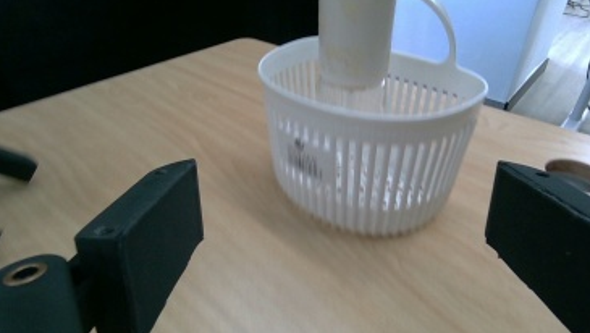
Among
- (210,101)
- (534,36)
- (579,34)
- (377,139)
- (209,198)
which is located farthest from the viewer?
(579,34)

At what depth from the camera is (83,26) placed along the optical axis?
1102mm

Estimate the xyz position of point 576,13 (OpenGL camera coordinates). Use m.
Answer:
(2.546, 1.384, -2.999)

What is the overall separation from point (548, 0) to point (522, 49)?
0.260 meters

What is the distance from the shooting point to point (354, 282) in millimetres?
224

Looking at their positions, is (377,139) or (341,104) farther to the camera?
(341,104)

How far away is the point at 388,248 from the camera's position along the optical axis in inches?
9.63

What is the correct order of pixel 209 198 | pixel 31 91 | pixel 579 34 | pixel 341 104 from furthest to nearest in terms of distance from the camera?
1. pixel 579 34
2. pixel 31 91
3. pixel 209 198
4. pixel 341 104

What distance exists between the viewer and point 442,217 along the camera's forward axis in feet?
0.869

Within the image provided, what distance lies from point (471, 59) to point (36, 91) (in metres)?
1.676

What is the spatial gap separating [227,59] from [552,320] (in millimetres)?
521

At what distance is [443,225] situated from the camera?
0.258m

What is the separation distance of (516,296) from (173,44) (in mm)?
1389

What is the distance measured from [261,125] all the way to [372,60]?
0.651ft

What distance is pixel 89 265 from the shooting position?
0.064m

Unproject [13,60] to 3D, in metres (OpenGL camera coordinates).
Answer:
(-0.788, 0.298, -1.013)

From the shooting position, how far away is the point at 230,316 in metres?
0.211

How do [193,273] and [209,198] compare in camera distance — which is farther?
[209,198]

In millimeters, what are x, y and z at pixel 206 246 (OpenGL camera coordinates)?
(-63, -57, -255)

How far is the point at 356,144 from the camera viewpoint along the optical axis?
20.5 cm

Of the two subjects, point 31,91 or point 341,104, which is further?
point 31,91

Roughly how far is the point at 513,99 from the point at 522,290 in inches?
67.96

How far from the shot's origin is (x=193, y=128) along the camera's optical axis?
0.389 m
